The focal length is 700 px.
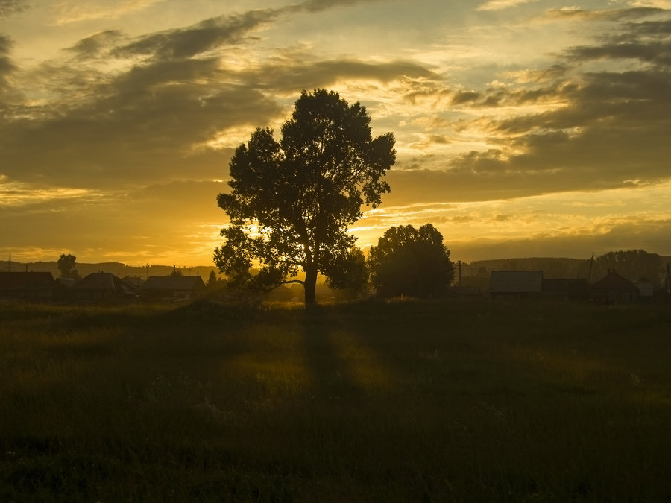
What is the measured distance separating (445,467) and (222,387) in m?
7.15

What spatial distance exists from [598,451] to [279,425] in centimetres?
475

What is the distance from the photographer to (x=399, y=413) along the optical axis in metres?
11.9

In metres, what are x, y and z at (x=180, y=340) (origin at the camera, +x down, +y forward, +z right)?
(3.22, 25.46, -5.54)

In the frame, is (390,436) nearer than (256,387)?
Yes

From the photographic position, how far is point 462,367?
19.2 m

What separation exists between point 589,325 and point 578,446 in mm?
27427

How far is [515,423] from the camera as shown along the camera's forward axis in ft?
36.5

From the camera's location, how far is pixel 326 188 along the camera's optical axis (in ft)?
145

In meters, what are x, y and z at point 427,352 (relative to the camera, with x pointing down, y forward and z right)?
(3.44, 23.74, 3.15)

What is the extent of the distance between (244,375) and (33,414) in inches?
241

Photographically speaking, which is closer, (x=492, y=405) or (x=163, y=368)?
(x=492, y=405)

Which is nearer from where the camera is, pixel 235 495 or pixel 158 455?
pixel 235 495

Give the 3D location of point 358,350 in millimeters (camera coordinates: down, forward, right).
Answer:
(3426, 24133, 817)

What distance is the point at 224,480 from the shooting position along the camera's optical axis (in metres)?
8.53

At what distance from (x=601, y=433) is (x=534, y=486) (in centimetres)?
259

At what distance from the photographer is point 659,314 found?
130 feet

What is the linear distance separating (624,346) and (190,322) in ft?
66.2

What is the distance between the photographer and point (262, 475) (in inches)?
342

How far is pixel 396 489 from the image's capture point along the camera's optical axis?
8059 mm

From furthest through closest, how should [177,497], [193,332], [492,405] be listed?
1. [193,332]
2. [492,405]
3. [177,497]

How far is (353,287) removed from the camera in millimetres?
46566

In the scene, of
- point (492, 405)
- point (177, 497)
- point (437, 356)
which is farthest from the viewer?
point (437, 356)
